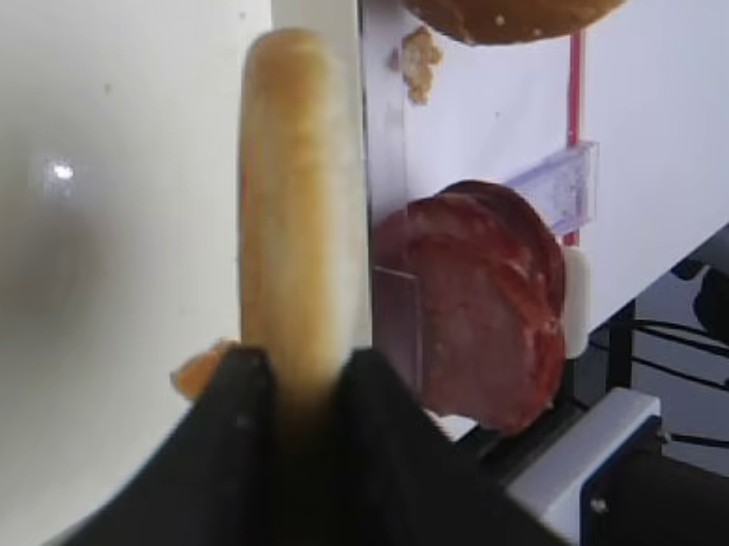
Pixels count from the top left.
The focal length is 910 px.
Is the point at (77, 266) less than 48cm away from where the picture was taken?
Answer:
yes
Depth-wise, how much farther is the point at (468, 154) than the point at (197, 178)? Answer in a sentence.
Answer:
My estimate is 10.7cm.
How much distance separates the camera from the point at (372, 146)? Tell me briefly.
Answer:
Somewhere near 26.4cm.
